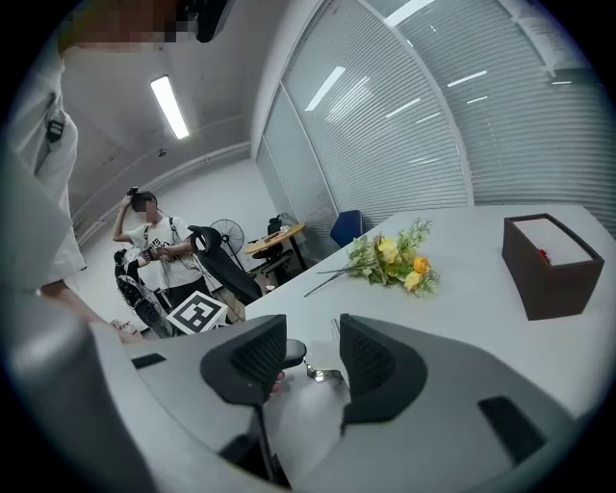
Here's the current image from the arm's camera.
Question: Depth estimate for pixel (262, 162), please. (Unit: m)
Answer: Roughly 2.64 meters.

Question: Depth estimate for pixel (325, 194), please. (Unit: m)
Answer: Roughly 1.44 meters.

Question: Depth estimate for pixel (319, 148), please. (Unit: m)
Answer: Roughly 1.19 meters.

